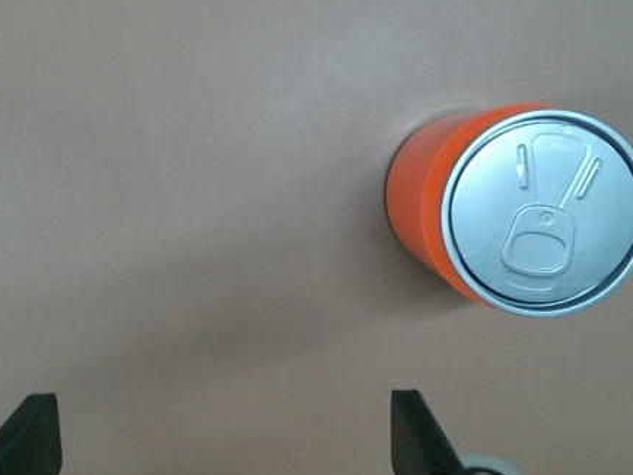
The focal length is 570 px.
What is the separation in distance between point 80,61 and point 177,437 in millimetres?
468

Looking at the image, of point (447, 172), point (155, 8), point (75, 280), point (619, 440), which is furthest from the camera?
point (619, 440)

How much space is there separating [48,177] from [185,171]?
6.49 inches

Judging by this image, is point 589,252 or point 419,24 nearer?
point 589,252

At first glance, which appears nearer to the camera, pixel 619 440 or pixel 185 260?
pixel 185 260

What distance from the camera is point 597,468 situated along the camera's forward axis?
729mm

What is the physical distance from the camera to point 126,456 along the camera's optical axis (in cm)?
70.2

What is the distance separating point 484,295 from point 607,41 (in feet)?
1.194

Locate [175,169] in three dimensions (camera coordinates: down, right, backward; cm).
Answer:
(-7.9, -16.5, -64.5)

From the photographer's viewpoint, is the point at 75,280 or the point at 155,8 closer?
the point at 155,8

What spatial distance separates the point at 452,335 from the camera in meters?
0.693

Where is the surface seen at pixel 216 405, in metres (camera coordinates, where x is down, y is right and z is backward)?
(0.204, -0.123, -0.696)

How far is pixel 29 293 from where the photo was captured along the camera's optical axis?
0.661 metres

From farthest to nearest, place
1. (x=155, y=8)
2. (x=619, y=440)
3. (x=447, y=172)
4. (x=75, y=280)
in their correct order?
(x=619, y=440), (x=75, y=280), (x=155, y=8), (x=447, y=172)

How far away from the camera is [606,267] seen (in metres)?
0.482

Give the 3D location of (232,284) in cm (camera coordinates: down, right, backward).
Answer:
(5.6, -10.1, -67.1)

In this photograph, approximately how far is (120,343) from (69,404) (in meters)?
0.104

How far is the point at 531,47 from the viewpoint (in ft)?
2.099

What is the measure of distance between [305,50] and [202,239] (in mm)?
250

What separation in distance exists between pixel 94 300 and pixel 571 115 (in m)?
0.542

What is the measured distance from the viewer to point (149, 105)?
630 millimetres

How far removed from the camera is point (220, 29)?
2.033 ft

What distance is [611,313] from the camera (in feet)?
2.287
